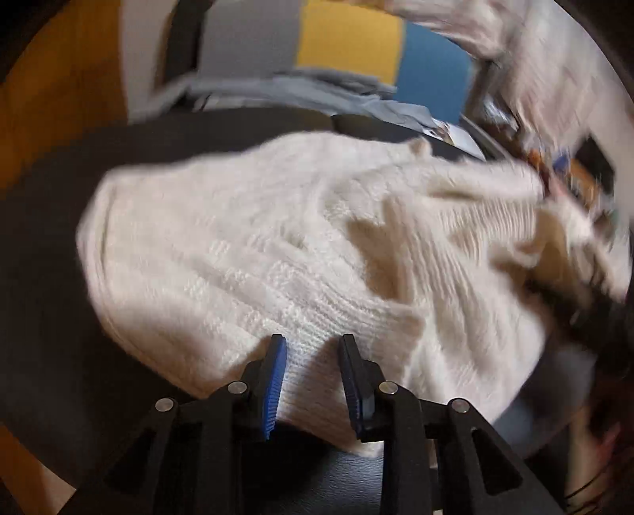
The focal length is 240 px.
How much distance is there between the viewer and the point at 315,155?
223 mm

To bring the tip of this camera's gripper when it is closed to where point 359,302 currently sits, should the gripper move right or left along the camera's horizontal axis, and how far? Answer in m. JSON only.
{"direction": "right", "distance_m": 0.026}

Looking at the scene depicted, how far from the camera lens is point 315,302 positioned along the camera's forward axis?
0.429ft

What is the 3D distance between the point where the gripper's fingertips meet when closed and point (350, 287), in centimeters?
3.6

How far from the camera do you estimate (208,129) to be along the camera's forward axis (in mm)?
298

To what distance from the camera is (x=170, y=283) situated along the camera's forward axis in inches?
5.14

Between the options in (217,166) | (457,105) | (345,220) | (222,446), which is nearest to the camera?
(222,446)

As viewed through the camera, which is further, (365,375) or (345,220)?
(345,220)

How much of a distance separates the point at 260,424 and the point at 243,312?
73mm

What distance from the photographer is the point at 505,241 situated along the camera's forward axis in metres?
0.157

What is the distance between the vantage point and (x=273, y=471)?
10.4 cm

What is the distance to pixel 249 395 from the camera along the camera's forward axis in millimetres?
73

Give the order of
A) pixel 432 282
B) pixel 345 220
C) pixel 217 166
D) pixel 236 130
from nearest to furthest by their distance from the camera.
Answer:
pixel 432 282 < pixel 345 220 < pixel 217 166 < pixel 236 130

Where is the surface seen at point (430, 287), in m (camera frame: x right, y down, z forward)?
(0.072, 0.008, 0.135)

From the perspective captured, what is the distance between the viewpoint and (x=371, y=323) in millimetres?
125

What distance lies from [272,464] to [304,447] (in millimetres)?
22

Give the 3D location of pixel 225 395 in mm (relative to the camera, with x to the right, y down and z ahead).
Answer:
(-29, 40, 70)

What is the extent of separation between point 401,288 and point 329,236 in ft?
0.190

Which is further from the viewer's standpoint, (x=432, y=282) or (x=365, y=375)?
(x=432, y=282)

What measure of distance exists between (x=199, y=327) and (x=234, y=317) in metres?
0.021

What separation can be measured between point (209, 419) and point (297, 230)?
12.4cm

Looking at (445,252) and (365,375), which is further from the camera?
(445,252)

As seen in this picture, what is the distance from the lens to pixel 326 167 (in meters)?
0.211

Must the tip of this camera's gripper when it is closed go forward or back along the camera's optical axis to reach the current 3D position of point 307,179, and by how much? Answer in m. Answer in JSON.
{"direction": "forward", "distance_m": 0.066}

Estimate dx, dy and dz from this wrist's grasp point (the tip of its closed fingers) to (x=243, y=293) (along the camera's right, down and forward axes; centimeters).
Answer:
(-3.7, -2.4, 0.0)

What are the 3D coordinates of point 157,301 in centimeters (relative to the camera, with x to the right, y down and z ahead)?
(-9.2, 1.6, 12.4)

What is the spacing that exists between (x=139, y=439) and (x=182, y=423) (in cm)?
1.6
